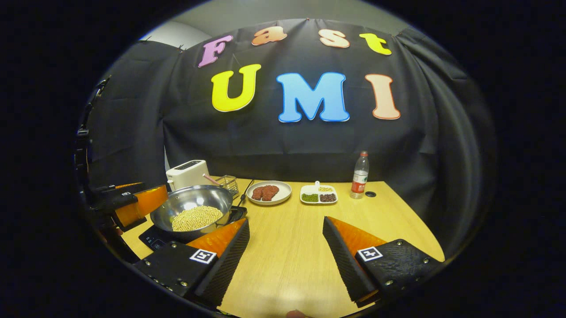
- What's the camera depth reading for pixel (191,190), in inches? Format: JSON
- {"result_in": 16.9}
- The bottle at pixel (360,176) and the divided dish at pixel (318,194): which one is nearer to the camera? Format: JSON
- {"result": "bottle"}
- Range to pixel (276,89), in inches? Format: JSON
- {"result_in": 25.7}
